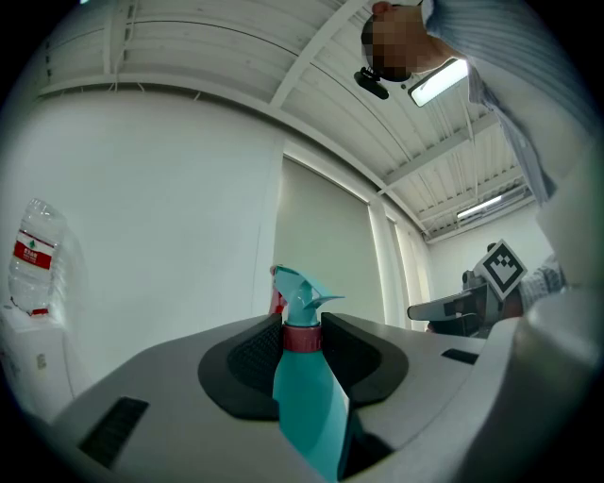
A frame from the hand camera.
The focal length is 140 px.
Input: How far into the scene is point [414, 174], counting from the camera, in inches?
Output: 63.4 inches
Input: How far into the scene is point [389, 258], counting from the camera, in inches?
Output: 66.1 inches
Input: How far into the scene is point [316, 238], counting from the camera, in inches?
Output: 49.6 inches
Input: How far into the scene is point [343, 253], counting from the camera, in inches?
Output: 54.8 inches
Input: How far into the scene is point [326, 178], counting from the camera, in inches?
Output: 66.1 inches
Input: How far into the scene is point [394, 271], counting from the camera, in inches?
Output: 62.9 inches
